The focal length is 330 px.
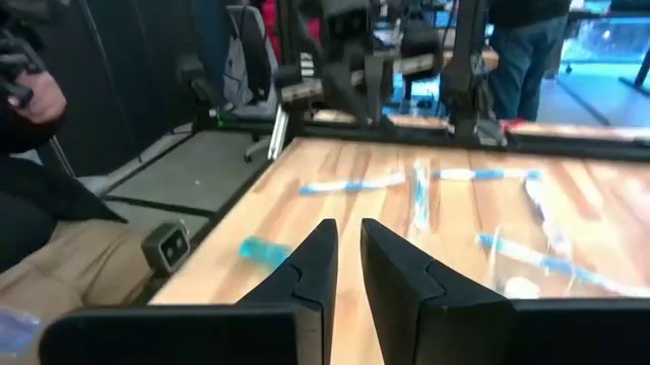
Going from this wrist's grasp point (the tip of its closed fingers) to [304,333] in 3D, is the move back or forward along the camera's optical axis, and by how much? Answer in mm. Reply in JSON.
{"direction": "back", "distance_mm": 70}

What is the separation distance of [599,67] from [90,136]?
16.643 feet

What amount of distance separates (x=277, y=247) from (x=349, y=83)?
0.220 m

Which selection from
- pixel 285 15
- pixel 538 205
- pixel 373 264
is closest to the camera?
pixel 373 264

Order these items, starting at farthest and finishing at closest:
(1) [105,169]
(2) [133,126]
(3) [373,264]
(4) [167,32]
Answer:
(4) [167,32]
(2) [133,126]
(1) [105,169]
(3) [373,264]

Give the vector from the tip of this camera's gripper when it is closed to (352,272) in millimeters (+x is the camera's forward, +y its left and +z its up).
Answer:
(295, -25, -95)

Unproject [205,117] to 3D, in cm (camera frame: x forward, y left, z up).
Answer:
(82.0, 29.2, 15.5)

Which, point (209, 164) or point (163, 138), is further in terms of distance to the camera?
point (163, 138)

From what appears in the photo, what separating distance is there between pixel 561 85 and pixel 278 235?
4.363m

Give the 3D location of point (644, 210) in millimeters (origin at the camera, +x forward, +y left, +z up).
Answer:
(479, -470, -46)

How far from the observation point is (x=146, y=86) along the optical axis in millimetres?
2626

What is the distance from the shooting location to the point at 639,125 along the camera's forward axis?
8.815ft

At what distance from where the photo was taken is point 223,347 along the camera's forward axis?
0.119 feet

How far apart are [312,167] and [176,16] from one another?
286.2 centimetres

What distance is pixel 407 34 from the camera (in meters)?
0.352

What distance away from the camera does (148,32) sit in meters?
2.583

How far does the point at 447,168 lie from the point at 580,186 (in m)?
0.210

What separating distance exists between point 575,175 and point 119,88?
2724 mm

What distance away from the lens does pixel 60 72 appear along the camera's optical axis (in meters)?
1.979

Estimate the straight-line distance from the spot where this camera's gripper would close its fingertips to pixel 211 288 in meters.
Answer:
0.334

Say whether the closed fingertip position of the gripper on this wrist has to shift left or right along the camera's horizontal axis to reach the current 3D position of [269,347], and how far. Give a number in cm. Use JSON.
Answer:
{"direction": "left", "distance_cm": 1.6}

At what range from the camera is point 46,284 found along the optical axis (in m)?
0.633

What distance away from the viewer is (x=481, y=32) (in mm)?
563

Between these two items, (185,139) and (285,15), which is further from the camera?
(185,139)

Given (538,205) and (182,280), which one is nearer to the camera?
(182,280)

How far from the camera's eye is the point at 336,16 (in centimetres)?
33.0

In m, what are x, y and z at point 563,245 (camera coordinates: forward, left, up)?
(0.420, -0.307, -0.085)
